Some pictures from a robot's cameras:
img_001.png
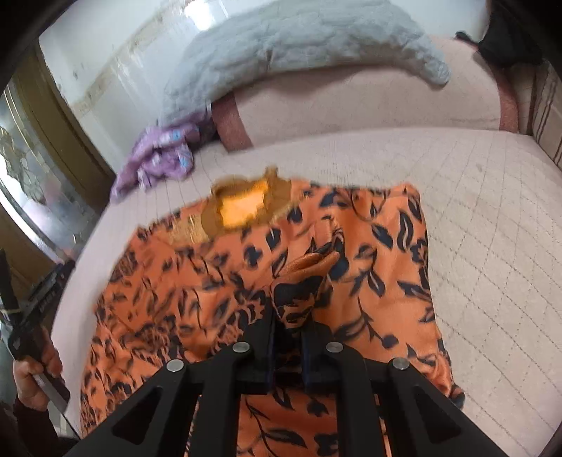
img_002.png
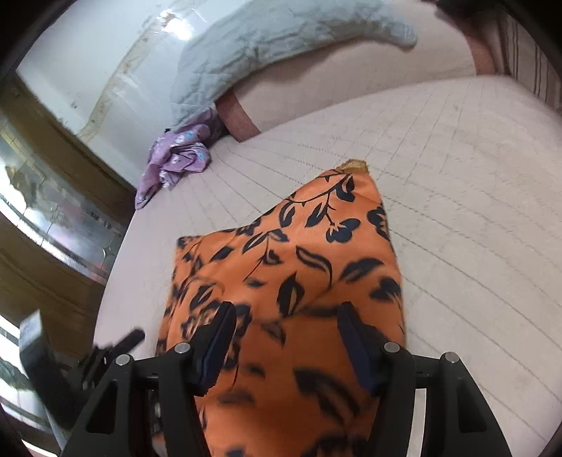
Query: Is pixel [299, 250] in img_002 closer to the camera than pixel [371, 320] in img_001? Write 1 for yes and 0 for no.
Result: 0
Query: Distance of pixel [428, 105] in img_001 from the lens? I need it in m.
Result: 0.300m
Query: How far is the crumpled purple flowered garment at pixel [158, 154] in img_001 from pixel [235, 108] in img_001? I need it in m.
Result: 0.211m
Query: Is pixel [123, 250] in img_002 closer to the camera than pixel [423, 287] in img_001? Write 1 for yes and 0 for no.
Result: 0
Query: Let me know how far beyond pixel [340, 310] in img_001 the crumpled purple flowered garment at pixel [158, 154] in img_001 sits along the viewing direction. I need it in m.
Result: 0.275m
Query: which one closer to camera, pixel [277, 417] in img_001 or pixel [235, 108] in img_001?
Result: pixel [277, 417] in img_001
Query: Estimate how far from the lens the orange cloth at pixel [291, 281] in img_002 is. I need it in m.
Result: 0.158m
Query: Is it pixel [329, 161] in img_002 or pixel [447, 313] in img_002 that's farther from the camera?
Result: pixel [329, 161] in img_002
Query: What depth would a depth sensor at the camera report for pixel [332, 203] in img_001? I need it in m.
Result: 0.183m
